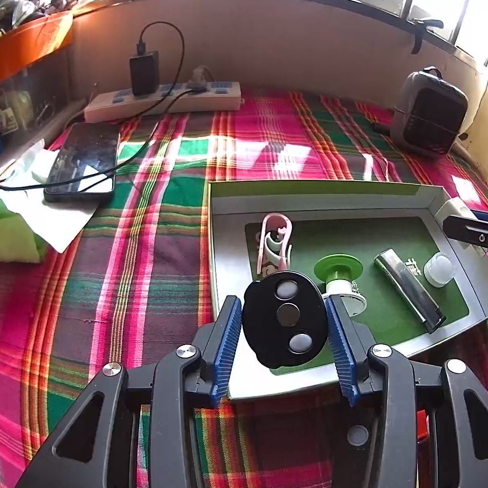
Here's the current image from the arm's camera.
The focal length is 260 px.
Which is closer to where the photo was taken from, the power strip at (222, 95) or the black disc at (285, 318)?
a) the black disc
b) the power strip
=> a
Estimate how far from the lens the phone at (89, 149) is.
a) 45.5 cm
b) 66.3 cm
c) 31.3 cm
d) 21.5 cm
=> d
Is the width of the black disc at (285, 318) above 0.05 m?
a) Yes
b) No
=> b
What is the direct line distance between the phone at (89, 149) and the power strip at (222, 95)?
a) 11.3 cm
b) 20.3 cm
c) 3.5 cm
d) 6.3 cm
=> b
